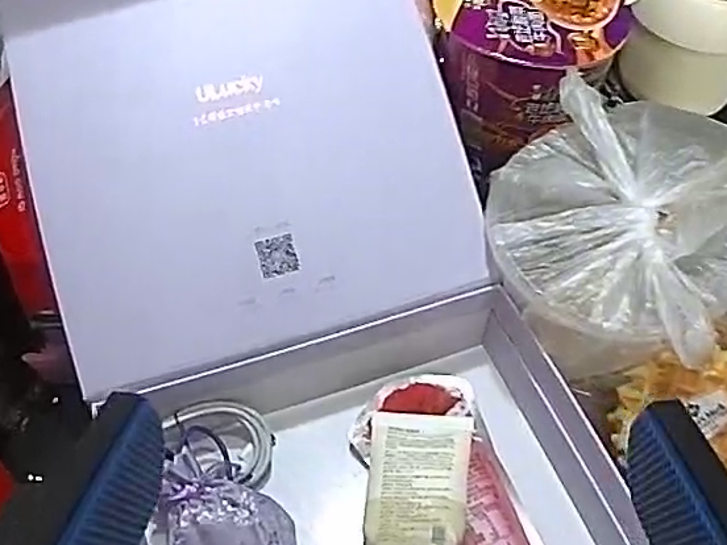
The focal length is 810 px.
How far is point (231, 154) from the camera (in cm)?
40.0
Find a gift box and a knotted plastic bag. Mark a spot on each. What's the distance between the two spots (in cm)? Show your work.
Gift box: pixel (256, 202), depth ≈ 39.8 cm
Knotted plastic bag: pixel (628, 220), depth ≈ 39.5 cm
Gap in the image plane ≈ 18.7 cm
Depth gap = 39.8 − 39.5 = 0.3 cm
Distance = √(gap in the image plane² + depth gap²) = √(18.7² + 0.3²) = 18.7 cm
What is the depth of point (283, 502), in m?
0.389
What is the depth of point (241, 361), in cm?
38.5
